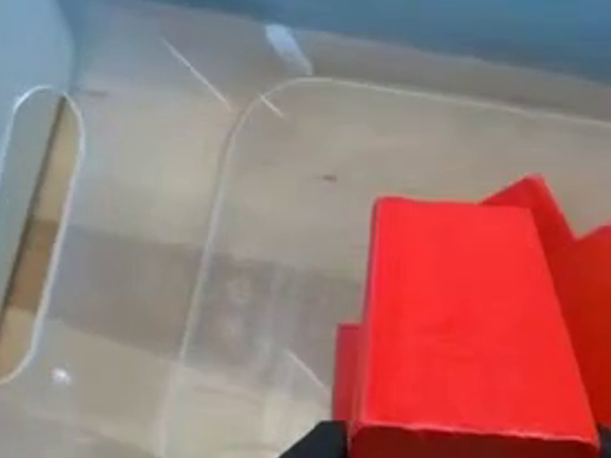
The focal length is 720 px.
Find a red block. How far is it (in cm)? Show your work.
Position in the image: (472, 441)
Opposite edges: (357, 386), (587, 401)
Apparent span = √((587 - 357)² + (401 - 386)²) = 230 px
Actual span ≈ 2.8 cm
Distance from the camera = focal length · actual span / apparent span = 720 · 2.8 / 230 = 8.8 cm
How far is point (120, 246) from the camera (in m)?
0.21
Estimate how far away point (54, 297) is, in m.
0.21
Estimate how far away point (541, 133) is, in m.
0.18
